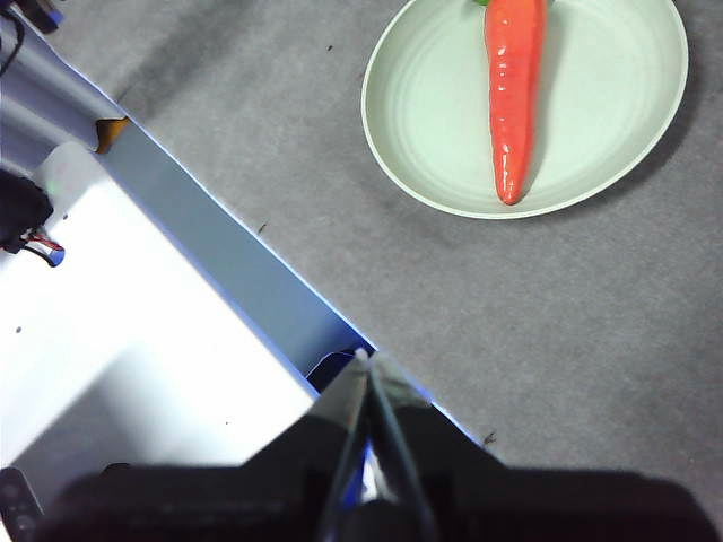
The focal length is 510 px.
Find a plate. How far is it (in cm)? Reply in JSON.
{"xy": [613, 76], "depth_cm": 32.3}
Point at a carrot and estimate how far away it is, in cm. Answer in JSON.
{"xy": [513, 22], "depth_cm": 31.6}
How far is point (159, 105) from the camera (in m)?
0.453
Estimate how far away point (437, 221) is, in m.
0.339
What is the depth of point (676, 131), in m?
0.305
